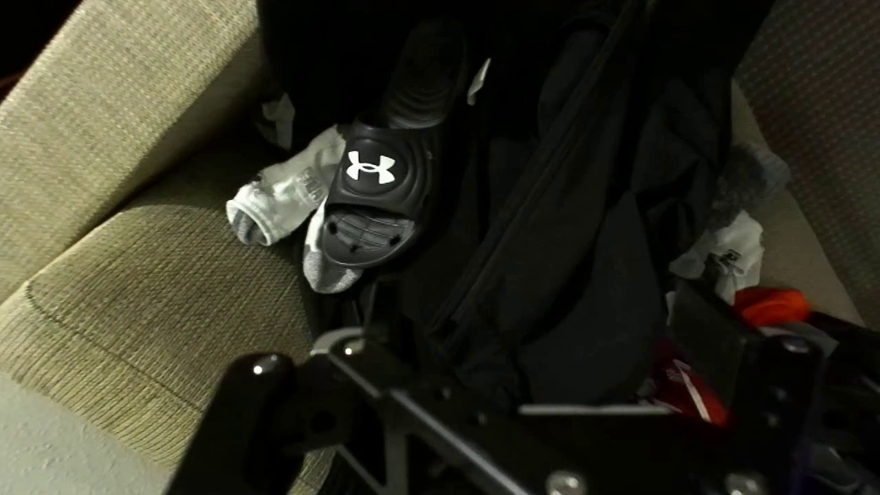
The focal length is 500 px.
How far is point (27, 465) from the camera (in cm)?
52.1
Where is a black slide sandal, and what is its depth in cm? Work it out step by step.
Pixel: (386, 183)
Endpoints: (350, 128), (440, 155)
Apparent span = sqrt((440 - 350)^2 + (155 - 128)^2) = 94 px
True span: about 9.2 cm
Depth = focal length * true span / apparent span = 500 * 9.2 / 94 = 48.9 cm
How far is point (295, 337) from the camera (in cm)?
54.0
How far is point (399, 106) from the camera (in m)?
0.528
